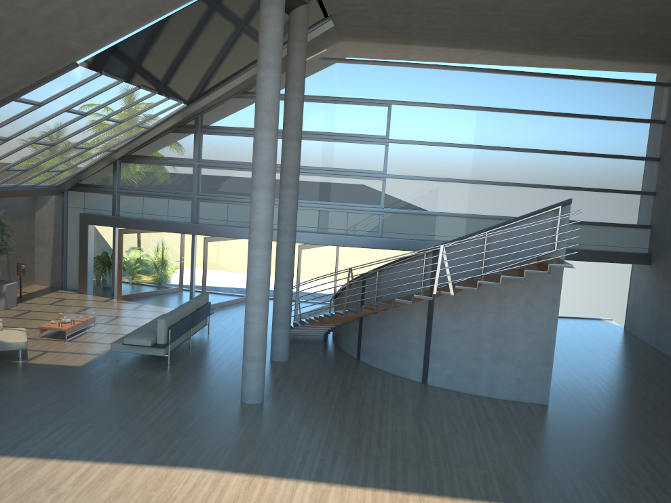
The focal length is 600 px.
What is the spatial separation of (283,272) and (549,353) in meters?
5.12

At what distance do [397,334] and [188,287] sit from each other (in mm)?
9308

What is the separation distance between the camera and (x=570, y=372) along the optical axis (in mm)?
12646

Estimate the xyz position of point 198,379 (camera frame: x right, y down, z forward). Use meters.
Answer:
(-2.44, 2.29, 10.72)

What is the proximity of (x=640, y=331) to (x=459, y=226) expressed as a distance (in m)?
5.72

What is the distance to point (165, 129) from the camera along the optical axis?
15.9 metres

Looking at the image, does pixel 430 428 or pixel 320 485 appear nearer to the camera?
pixel 320 485

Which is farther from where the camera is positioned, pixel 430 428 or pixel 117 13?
pixel 430 428

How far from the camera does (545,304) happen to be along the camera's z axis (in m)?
10.4

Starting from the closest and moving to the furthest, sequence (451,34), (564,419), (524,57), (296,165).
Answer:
1. (564,419)
2. (296,165)
3. (451,34)
4. (524,57)

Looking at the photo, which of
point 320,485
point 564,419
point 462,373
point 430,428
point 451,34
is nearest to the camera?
point 320,485

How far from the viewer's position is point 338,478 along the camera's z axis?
7552 mm

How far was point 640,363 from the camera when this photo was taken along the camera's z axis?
1367 cm

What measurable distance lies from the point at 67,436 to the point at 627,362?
1167cm

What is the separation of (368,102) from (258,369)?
8.21m

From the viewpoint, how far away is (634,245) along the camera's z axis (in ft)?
52.7

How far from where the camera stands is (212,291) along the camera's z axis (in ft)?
52.9

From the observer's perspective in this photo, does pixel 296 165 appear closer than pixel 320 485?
No

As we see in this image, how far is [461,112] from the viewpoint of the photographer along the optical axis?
1534cm

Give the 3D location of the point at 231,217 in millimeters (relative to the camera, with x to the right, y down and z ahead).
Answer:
(-2778, -893, 15986)

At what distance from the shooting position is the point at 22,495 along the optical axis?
22.0 ft

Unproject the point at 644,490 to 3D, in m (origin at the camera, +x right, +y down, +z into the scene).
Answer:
(3.97, 3.08, 7.77)

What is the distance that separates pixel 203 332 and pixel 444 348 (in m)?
5.75
